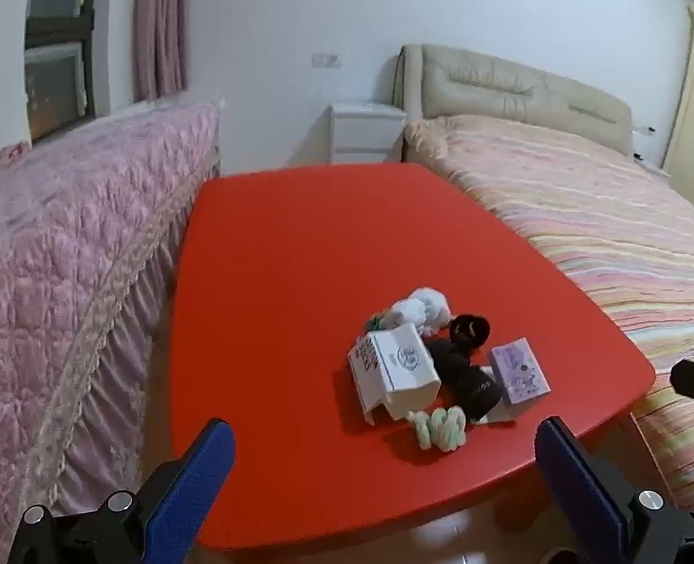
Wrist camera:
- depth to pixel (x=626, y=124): 1.80 meters
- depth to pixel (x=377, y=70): 1.81 meters
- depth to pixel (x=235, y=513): 0.21 meters
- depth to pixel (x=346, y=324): 0.37 meters
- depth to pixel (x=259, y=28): 1.61 meters
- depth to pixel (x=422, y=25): 1.66 meters
